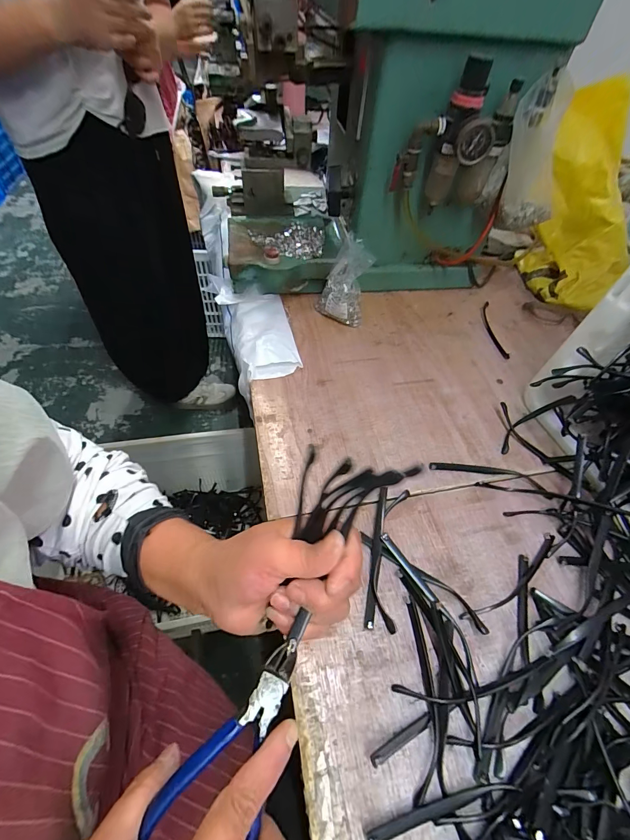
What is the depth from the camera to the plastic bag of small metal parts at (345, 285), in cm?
54.5
